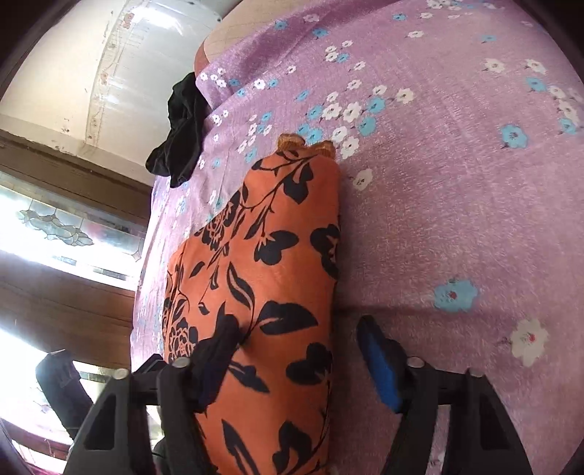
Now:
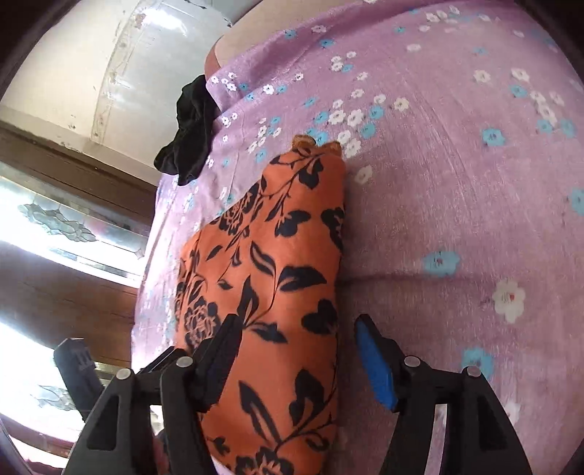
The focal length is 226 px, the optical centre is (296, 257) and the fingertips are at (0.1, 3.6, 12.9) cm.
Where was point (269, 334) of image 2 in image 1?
[248, 379]
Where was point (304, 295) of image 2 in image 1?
[289, 339]
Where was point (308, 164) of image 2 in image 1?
[296, 170]
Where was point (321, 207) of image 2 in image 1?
[311, 226]
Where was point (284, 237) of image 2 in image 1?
[266, 264]
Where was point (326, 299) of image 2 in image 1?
[317, 342]
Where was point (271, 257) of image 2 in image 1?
[249, 285]
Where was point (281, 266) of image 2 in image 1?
[262, 301]
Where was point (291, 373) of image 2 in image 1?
[273, 425]
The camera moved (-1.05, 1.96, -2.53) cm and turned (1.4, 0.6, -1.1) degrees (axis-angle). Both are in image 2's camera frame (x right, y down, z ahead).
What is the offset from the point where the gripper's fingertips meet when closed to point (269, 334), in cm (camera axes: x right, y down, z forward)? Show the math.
Same point in image 1: (248, 379)
Lens distortion: too large to triangulate
Depth ≈ 12.6 cm
Right of the camera ≈ -1.6 cm
Down from the camera ≈ 4.5 cm
From the fingertips = (right, down, depth) - fingertips = (-1.6, 4.5, 12.6) - (0.1, 3.6, 12.9) = (-1.7, 0.9, -0.3) cm
Would closing now pinch that exact spot? yes
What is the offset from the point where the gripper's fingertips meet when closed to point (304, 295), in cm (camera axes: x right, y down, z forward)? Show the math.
Same point in image 1: (289, 339)
Lens distortion: small
Corrected for the turn = (289, 339) rotated by (-1.4, -0.6, 1.1) degrees = (285, 345)
Shift in y = 345 - 295 = 50 px
Pixels from centre = 345 - 257 = 88 px
Depth = (focal length × move down - pixels from centre × move ahead) / shift = (226 × 1.96 - 88 × (-2.53)) / 50 = (442.96 - (-222.64)) / 50 = 665.6 / 50 = 13.3 cm
Right of the camera = (x - centre x) × depth / focal length = (304 - 296) × 13.3 / 226 = 0.5 cm
Down from the camera = (y - centre y) × depth / focal length = (295 - 257) × 13.3 / 226 = 2.2 cm
From the fingertips = (right, down, depth) - fingertips = (0.5, 2.2, 13.3) - (0.1, 3.6, 12.9) = (0.4, -1.4, 0.4) cm
Would closing now pinch that exact spot? maybe
